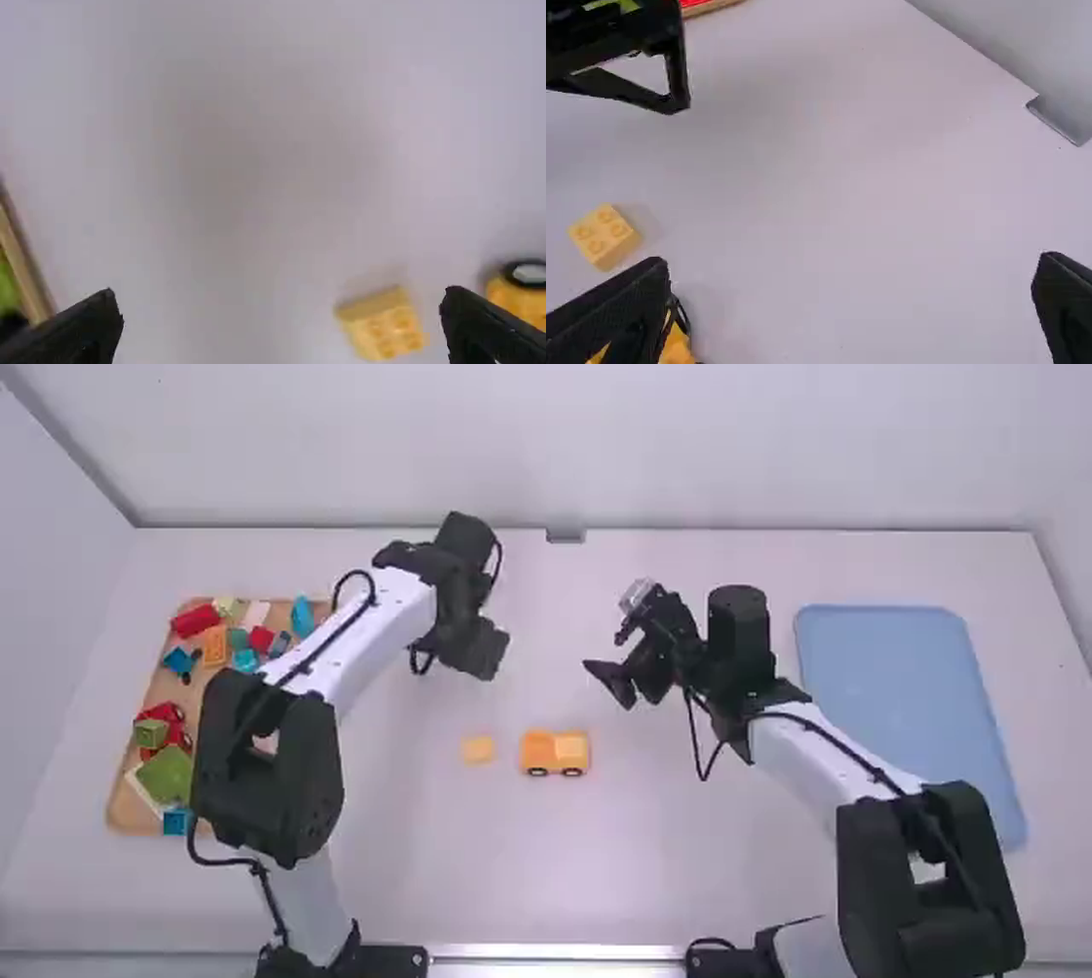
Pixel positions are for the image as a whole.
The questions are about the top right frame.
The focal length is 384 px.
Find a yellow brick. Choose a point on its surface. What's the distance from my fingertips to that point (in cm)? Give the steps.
Where the fingertips would meet: at (854, 276), depth ~ 9.5 cm
Yellow brick: at (606, 235), depth ~ 26.4 cm
Forward = object depth - fingertip depth = 26.4 - 9.5 = 16.9 cm
Right of the fingertips ~ -17.2 cm
Down from the fingertips ~ 3.5 cm
Distance = sqrt(forward**2 + right**2 + down**2) = sqrt(16.9**2 + (-17.2)**2 + 3.5**2) = 24.4 cm
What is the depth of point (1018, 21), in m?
0.419
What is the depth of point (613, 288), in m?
0.075
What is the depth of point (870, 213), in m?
0.308
